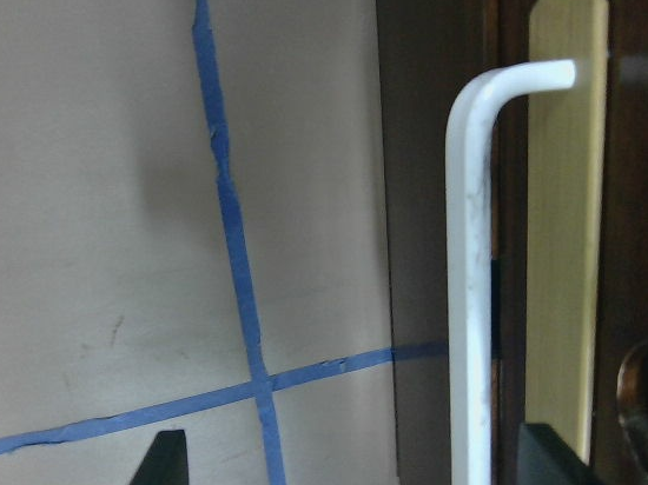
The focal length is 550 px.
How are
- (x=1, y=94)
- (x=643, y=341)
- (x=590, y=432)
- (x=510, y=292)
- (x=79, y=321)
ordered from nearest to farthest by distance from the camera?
(x=643, y=341) → (x=590, y=432) → (x=510, y=292) → (x=1, y=94) → (x=79, y=321)

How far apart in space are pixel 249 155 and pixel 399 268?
10.0cm

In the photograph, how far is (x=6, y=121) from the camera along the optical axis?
0.829 feet

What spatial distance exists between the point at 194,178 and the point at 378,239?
108mm

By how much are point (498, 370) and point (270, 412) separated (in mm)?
166

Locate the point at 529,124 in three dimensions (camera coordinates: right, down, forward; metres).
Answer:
(0.061, -0.035, 0.164)

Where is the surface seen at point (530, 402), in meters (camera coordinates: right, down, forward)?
(0.068, 0.052, 0.181)

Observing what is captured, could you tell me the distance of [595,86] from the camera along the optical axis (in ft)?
0.458

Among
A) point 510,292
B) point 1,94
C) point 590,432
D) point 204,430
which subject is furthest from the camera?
point 204,430

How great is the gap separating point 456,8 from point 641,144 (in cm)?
9.0

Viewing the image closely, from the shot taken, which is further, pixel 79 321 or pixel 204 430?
pixel 204 430

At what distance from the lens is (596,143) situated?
0.143 m

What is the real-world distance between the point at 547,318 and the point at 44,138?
0.765 feet

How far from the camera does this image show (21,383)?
0.279 m

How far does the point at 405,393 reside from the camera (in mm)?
311

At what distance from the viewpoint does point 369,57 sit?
29.0cm

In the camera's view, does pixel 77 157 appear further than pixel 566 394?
Yes

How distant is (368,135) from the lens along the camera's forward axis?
0.299 meters

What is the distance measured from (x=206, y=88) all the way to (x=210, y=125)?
0.059ft

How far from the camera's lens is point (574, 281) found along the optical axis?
0.509ft

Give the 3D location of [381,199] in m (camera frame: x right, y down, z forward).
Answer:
(0.032, -0.024, 0.309)

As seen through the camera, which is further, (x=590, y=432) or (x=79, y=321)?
(x=79, y=321)

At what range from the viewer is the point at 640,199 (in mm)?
136
